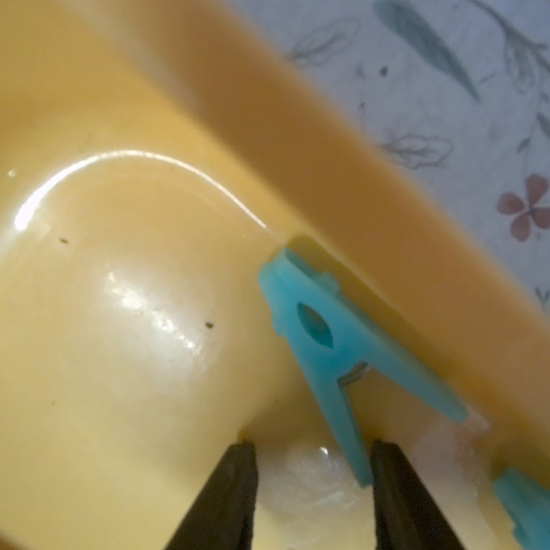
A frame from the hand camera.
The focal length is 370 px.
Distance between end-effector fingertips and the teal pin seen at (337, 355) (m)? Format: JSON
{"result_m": 0.035}

